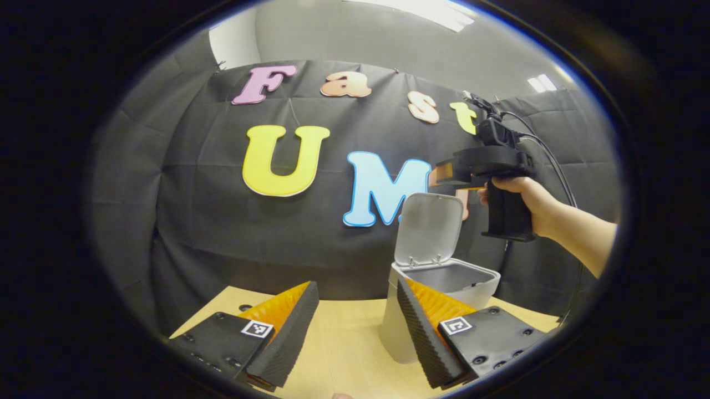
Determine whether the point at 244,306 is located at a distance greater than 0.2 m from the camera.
yes
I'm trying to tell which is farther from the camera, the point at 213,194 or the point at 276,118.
the point at 276,118
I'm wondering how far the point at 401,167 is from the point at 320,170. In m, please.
0.367 m
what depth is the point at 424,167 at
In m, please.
0.786 m
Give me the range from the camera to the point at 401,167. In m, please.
0.777 m
